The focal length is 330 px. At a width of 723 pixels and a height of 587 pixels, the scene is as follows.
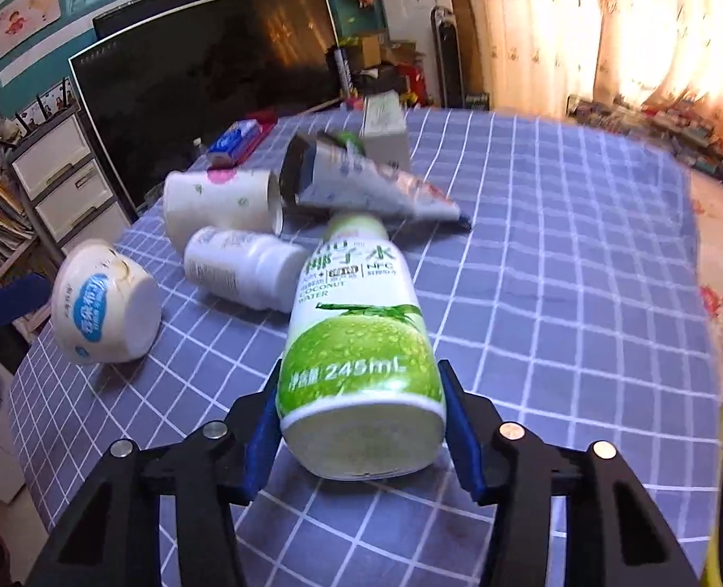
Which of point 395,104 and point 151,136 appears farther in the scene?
point 151,136

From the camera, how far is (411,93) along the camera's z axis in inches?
74.89

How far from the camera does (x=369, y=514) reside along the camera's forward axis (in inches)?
4.48

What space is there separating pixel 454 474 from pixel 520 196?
0.714ft

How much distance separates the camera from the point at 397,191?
18.7 centimetres

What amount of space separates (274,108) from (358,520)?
1908mm

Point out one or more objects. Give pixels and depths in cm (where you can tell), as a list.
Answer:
- coconut water bottle (360, 344)
- checked tabletop (552, 269): 18.2 cm

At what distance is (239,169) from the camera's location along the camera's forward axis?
0.394m

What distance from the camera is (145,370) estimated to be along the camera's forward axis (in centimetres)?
18.6

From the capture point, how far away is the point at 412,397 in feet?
0.277

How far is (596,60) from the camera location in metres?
1.444

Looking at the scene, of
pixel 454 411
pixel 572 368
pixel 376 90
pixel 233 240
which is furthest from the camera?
pixel 376 90

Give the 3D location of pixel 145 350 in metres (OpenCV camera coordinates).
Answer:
(-0.149, 0.040, 0.188)

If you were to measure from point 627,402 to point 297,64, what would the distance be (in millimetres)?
2028

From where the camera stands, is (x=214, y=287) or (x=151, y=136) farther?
(x=151, y=136)

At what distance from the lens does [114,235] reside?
1048 millimetres

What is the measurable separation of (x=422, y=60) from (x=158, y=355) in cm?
247.8

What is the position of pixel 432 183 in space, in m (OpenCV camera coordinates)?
(0.063, -0.097, 0.272)
